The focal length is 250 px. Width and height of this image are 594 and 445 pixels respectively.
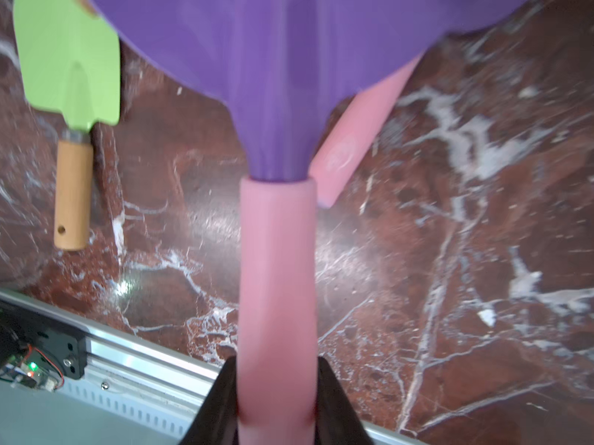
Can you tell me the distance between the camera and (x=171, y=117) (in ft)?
0.59

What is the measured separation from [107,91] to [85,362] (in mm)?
291

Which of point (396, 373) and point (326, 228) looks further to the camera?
point (396, 373)

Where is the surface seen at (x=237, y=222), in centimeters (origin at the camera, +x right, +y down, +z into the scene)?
(-5.0, 0.0, 20.4)

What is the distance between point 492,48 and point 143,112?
0.23 metres

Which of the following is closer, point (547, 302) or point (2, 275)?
point (547, 302)

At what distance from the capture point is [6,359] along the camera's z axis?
0.838 ft

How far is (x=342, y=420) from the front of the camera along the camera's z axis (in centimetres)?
6.4

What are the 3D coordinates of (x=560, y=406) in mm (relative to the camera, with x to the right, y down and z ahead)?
(222, 146, 234)

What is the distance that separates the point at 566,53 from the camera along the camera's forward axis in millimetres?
153

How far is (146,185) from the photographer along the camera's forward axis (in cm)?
20.0

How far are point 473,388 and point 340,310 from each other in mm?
136

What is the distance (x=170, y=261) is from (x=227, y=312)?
7.0 cm

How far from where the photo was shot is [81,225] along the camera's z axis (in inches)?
7.36

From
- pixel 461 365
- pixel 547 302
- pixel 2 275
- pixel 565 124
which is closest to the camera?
pixel 565 124

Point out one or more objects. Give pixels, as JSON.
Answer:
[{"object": "purple shovel", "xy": [274, 115]}]

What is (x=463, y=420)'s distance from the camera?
0.25 metres

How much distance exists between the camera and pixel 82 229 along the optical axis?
18.8 cm
